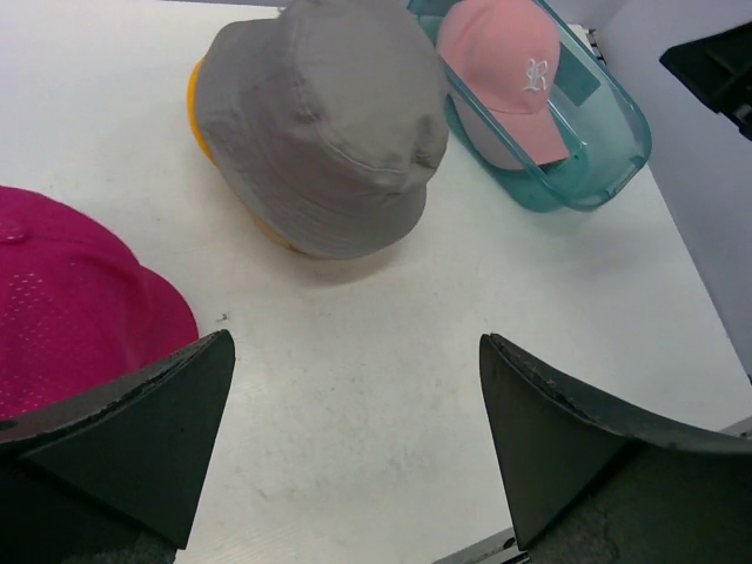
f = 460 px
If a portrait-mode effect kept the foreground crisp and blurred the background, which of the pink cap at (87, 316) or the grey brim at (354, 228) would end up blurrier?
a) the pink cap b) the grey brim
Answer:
b
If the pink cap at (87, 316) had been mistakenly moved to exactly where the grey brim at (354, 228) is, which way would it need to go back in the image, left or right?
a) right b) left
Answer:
b
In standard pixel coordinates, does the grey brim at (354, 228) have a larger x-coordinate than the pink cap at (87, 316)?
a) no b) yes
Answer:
b
